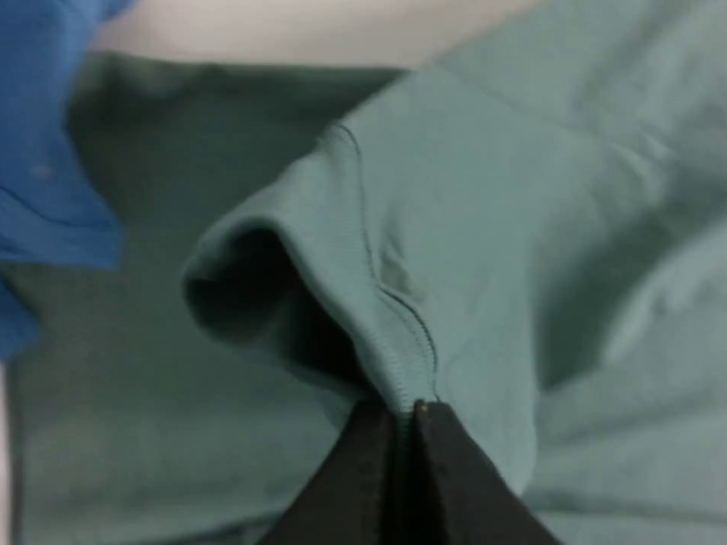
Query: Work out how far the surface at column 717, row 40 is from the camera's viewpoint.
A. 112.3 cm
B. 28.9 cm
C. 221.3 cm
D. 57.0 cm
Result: B
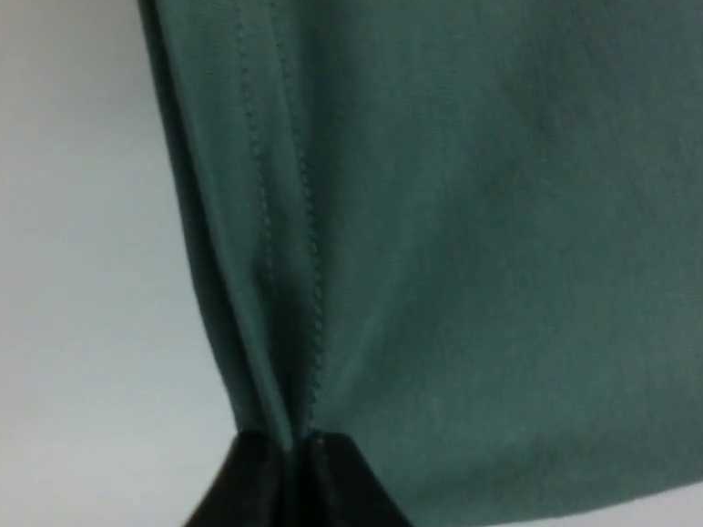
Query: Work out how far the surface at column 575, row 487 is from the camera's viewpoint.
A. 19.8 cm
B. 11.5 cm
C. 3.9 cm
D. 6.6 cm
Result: A
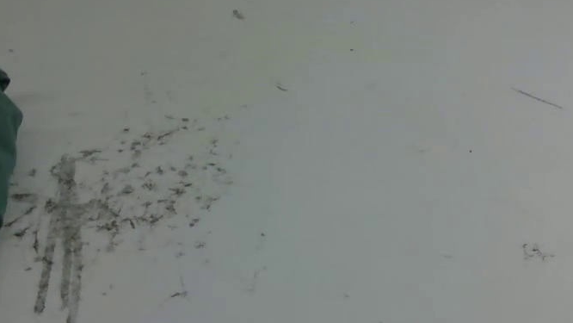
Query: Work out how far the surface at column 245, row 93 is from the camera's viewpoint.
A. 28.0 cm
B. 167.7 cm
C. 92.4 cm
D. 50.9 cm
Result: D
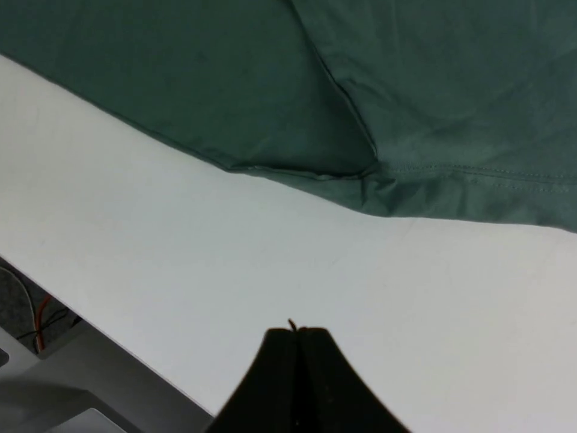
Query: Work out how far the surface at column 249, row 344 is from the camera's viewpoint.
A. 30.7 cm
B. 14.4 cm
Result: A
